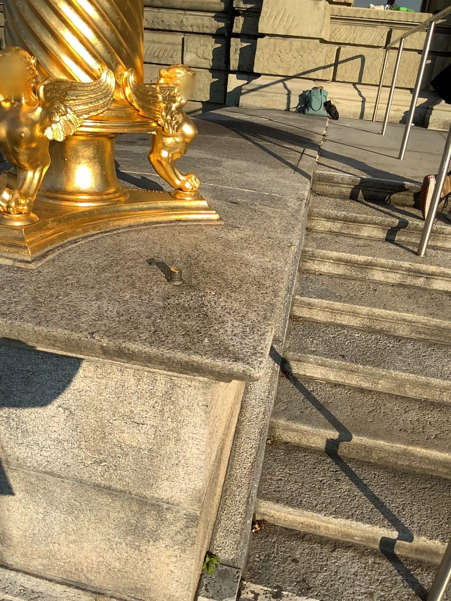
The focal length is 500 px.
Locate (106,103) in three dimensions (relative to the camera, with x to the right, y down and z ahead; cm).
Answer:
(-33, -53, 138)

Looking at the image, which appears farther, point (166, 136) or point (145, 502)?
point (166, 136)

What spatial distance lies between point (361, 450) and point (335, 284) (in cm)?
88

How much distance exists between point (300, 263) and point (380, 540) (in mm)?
1378

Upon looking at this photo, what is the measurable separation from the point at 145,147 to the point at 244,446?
5.61ft

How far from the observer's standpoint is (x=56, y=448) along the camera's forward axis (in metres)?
1.31

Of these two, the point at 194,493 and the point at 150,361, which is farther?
the point at 194,493

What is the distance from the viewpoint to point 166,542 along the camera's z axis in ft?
4.47

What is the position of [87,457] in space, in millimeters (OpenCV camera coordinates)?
(-359, 427, 1298)

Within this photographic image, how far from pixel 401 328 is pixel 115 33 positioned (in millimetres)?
1756

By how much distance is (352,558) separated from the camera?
1.75 metres

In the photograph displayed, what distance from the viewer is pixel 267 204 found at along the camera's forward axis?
2053mm

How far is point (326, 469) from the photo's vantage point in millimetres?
1920

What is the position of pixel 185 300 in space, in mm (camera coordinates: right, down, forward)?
(-91, 15, 1159)

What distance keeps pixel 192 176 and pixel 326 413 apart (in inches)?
48.1

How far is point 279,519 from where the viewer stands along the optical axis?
5.97 ft

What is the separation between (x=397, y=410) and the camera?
6.84ft

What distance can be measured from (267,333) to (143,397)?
345mm

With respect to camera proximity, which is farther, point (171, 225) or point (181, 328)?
point (171, 225)

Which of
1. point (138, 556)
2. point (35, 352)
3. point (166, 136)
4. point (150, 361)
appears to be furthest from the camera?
point (166, 136)

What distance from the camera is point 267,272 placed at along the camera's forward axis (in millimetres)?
1355

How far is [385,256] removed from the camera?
2.75 metres

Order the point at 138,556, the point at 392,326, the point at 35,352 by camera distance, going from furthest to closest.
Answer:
the point at 392,326 > the point at 138,556 > the point at 35,352
